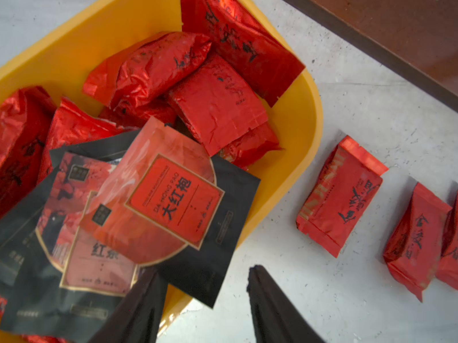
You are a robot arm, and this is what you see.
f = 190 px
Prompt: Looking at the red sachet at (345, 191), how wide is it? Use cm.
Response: About 5.4 cm.

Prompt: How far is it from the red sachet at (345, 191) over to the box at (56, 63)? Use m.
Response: About 0.258 m.

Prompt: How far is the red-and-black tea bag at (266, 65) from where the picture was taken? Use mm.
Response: About 145 mm.

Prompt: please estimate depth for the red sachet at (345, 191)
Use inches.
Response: About 7.6 in.

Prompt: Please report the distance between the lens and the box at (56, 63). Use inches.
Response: About 4.8 in.

